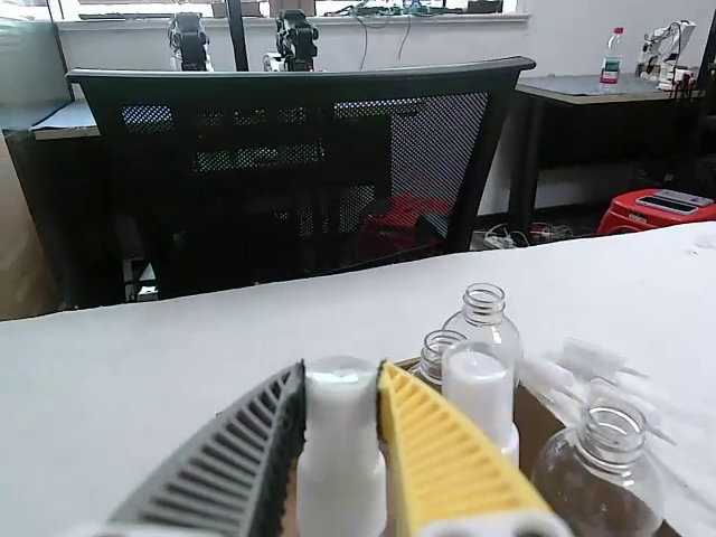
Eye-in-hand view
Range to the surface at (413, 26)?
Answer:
Approximately 1.980 metres.
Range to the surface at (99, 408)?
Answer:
Approximately 0.352 metres.
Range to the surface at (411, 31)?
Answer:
Approximately 1.987 metres.
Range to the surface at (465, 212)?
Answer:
Approximately 0.788 metres.
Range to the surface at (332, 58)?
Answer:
Approximately 1.953 metres.
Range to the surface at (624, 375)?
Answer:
Approximately 0.388 metres.
